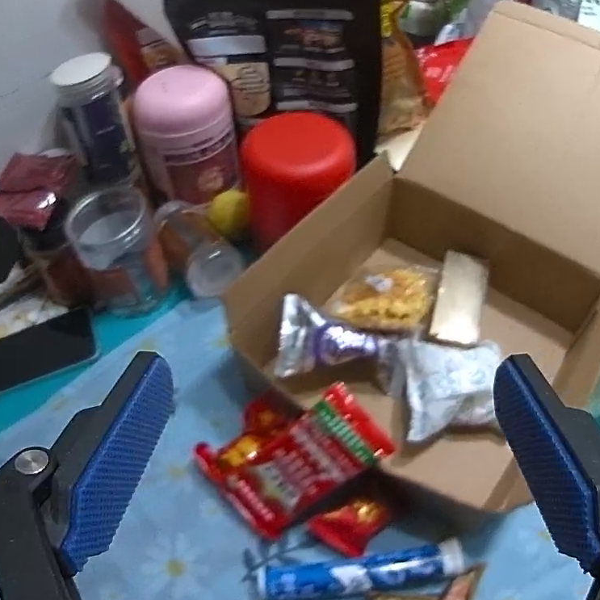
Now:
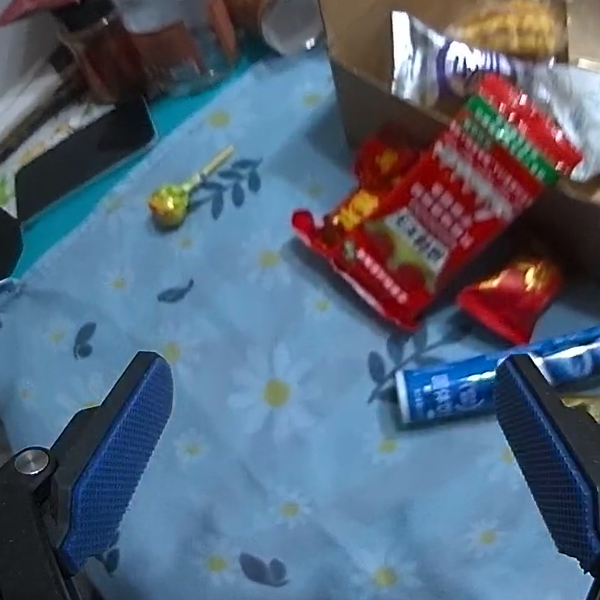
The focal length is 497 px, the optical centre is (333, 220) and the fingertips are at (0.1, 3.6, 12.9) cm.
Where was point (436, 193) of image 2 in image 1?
[292, 457]
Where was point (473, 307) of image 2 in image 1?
[319, 529]
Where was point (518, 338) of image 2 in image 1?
[352, 551]
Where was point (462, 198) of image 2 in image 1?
[309, 463]
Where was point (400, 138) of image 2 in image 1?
[278, 403]
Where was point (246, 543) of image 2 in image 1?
out of view
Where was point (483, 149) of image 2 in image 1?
[324, 436]
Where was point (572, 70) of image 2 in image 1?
[428, 346]
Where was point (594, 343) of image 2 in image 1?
[408, 562]
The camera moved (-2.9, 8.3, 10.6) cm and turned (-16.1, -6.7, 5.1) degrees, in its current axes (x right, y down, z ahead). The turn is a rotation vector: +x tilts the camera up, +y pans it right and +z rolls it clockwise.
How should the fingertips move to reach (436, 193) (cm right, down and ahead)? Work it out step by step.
Match in image 1: (292, 457)
Lens distortion: too large to triangulate
Depth ≈ 23.8 cm
Right of the camera = (x − centre x) × depth ÷ focal length = (436 − 333) × 23.8 ÷ 497 = 4.9 cm
Down from the camera = (y − centre y) × depth ÷ focal length = (193 − 220) × 23.8 ÷ 497 = -1.3 cm
From the fingertips = (right, down, depth) − fingertips = (4.9, -1.3, 23.8) − (0.1, 3.6, 12.9) = (4.8, -4.9, 10.9) cm
If I closed now, would that point be between the fingertips? no
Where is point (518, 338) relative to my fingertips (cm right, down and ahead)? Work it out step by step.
Match in image 1: (352, 551)
Lens distortion: large, but it has little effect on this depth
With the camera's turn undone = (352, 551) rotated by (16.1, 6.7, -5.1) degrees = (425, 375)
Disparity in x = 425 − 518 = -93 px
Pixels from centre = 425 − 333 = 92 px
Depth = (focal length × move right − pixels from centre × move ahead) ÷ disparity = (497 × (-2.9) − 92 × 10.6) ÷ (-93) = (-1441.3 − 975.2) ÷ (-93) = -2416.5 ÷ (-93) = 26.0 cm
Right of the camera ≈ 10.4 cm
Down from the camera ≈ 6.6 cm
From the fingertips = (right, down, depth) − fingertips = (10.4, 6.6, 26.0) − (0.1, 3.6, 12.9) = (10.3, 3.0, 13.1) cm
If I closed now, would that point be between the fingertips? no
